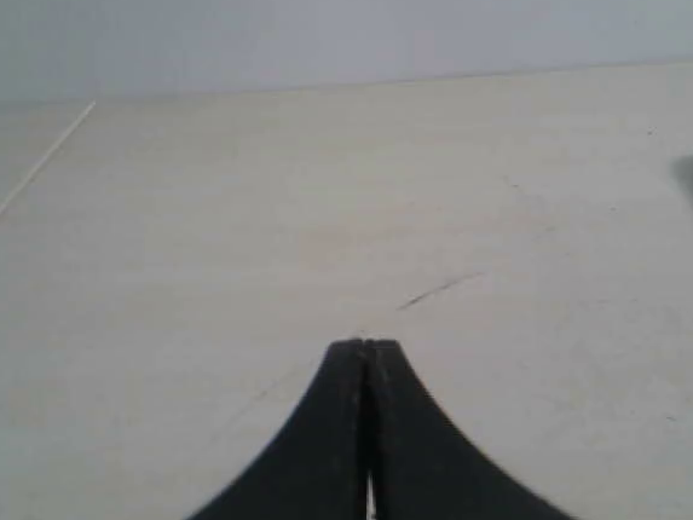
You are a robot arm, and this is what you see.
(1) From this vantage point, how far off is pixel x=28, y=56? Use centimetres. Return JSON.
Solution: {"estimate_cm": 64.4}
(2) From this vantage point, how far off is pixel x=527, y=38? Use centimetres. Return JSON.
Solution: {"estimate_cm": 61.1}
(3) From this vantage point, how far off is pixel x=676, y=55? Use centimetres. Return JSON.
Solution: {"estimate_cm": 61.4}
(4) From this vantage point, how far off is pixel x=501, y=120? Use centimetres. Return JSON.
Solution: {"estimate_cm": 55.4}
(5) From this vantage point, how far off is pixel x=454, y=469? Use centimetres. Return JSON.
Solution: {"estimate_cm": 7.4}
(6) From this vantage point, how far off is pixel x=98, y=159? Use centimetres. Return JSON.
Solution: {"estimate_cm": 58.3}
